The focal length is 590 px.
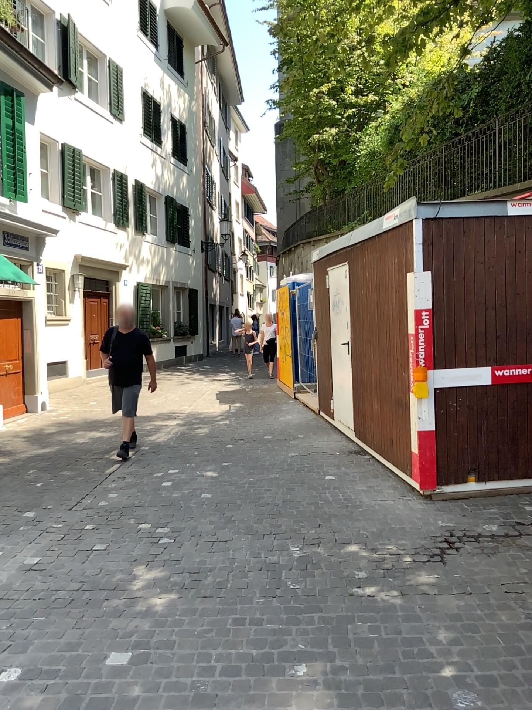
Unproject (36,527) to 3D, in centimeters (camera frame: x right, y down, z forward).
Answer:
(-179, 134, 457)

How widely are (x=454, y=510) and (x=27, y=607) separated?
309cm

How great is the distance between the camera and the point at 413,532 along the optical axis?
13.8ft

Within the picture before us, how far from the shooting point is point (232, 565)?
3770 millimetres

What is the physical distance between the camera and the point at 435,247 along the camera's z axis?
488 centimetres

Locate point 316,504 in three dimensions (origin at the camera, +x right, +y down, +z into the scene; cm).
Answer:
(40, 125, 487)

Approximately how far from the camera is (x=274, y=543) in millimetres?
4105

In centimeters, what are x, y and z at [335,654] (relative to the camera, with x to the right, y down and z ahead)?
(32, 140, 275)

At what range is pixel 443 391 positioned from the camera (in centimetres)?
487

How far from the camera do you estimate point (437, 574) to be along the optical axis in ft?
11.6

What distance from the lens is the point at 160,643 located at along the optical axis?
9.51ft

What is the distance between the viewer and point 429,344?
15.9ft

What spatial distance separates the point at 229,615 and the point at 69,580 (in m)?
1.15

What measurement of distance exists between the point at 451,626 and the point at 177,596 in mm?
1499

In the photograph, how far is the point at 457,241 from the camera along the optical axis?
486cm
